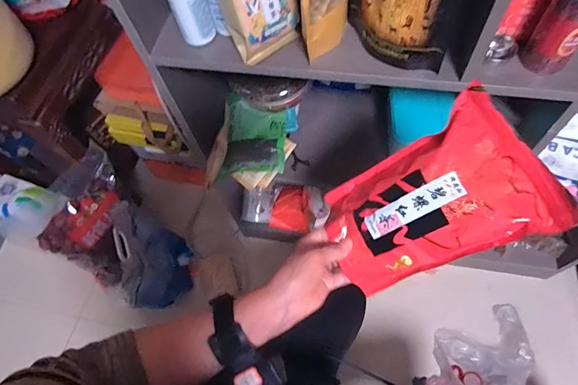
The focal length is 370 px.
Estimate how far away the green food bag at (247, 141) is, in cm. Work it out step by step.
Edges: (233, 92), (233, 174)
True span ≈ 18.8 cm
Span in the image = 174 - 92 = 82 px
Depth = focal length × true span / span in the image = 370 × 18.8 / 82 = 84.8 cm
